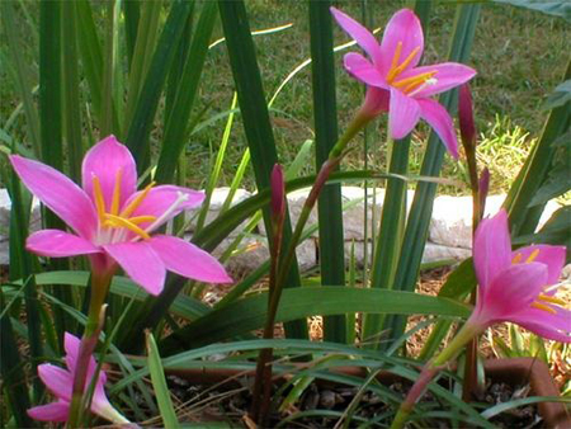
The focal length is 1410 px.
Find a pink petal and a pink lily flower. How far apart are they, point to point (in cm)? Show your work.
Pink petal: pixel (57, 194), depth ≈ 42.6 cm
Pink lily flower: pixel (117, 220), depth ≈ 42.2 cm
Gap across the image ≈ 2.0 cm
Depth gap = 42.6 − 42.2 = 0.4 cm
Total distance = √(gap across the image² + depth gap²) = √(2.0² + 0.4²) = 2.0 cm
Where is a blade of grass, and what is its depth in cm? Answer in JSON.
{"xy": [303, 309], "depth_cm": 56.2}
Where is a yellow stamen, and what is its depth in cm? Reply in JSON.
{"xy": [126, 225], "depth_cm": 42.1}
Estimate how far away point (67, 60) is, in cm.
62.7
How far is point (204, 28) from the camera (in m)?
0.64
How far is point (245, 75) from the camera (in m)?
0.61
